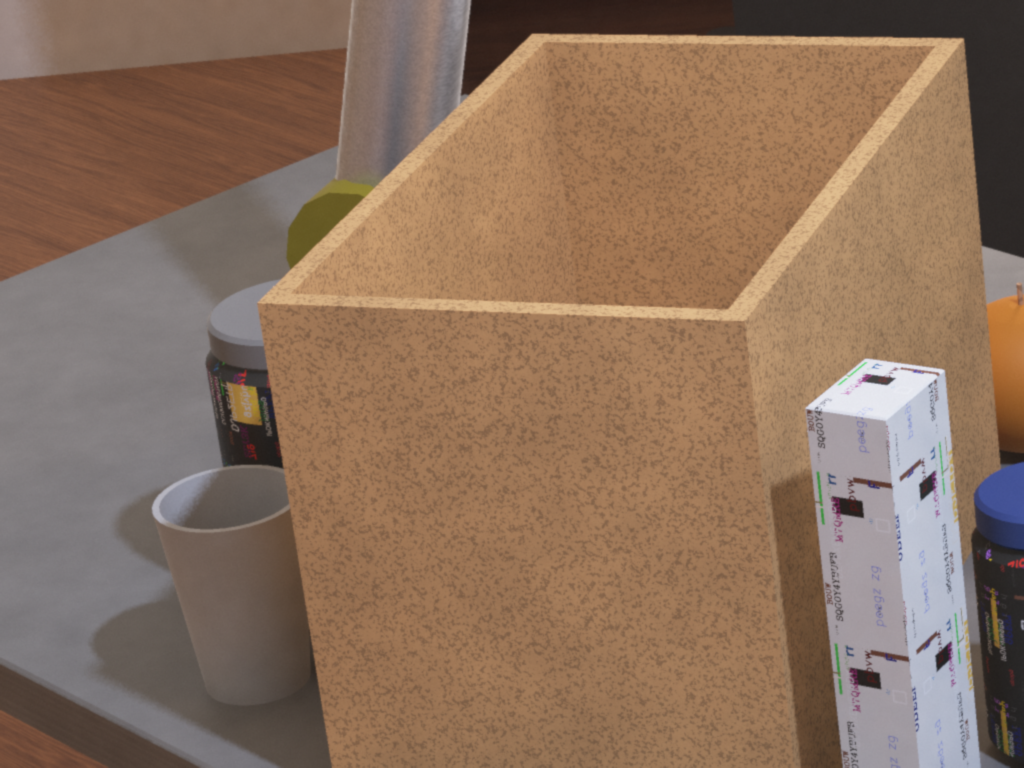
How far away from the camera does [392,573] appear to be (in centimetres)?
166.1

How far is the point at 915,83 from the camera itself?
1762mm

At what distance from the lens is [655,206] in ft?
6.179

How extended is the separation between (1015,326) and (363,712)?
387 millimetres

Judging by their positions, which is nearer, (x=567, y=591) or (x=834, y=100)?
(x=567, y=591)

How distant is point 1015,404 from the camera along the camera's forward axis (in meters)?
1.895

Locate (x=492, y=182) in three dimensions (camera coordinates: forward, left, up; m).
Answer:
(1.819, 0.008, 0.087)

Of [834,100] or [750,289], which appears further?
[834,100]

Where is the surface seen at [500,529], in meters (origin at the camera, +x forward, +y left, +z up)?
(1.633, 0.004, -0.057)

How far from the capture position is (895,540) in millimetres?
1553

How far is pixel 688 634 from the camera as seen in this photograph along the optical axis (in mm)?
1622

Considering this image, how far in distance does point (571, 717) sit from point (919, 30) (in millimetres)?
920

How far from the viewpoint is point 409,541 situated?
1.652m

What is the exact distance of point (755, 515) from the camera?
1.588 metres

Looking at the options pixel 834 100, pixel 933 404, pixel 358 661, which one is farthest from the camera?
pixel 834 100

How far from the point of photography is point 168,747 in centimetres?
177.7

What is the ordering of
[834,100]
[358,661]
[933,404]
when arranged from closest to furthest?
[933,404], [358,661], [834,100]

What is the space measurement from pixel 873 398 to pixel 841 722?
0.443ft

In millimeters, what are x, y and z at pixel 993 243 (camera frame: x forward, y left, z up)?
(2502, -287, 84)

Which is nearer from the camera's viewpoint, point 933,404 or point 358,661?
point 933,404

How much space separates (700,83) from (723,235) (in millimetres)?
72

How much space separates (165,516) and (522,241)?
0.203 metres

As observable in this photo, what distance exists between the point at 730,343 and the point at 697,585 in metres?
0.106
